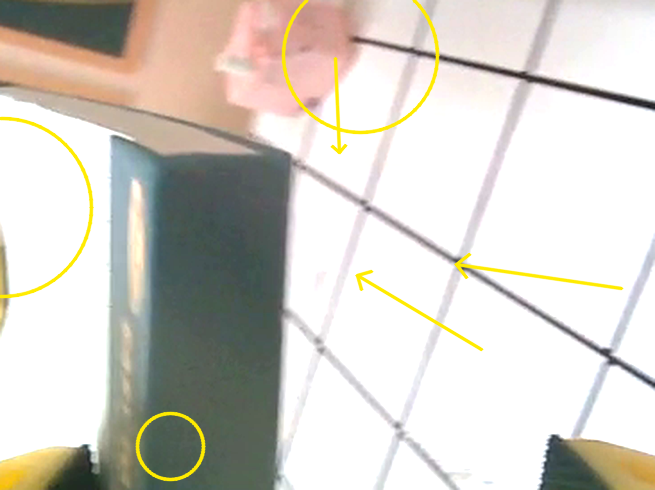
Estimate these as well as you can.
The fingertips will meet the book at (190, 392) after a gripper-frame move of one inch to the left, one inch up and one inch back.
